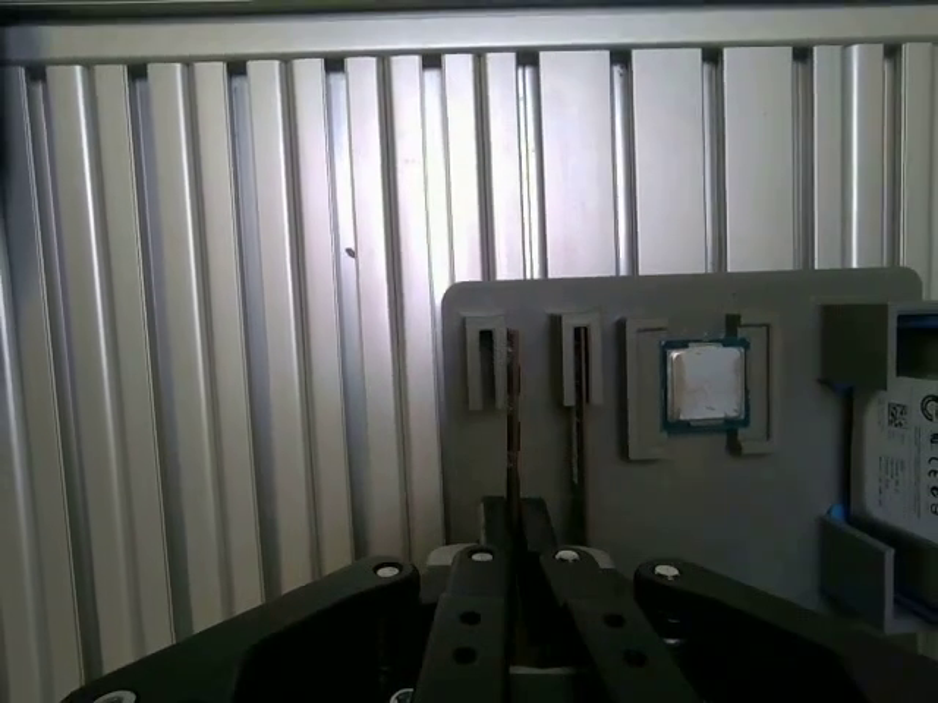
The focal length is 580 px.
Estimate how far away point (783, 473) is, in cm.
24.7
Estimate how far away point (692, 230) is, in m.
0.246
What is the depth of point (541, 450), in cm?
24.0
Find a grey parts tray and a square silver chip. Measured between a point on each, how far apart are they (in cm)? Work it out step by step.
Grey parts tray: at (730, 501), depth: about 24.7 cm
Square silver chip: at (705, 372), depth: about 23.1 cm
Difference across the image: about 5.8 cm
Depth difference = 24.7 - 23.1 = 1.6 cm
Total distance = sqrt(difference across the image^2 + depth difference^2) = sqrt(5.8^2 + 1.6^2) = 6.0 cm
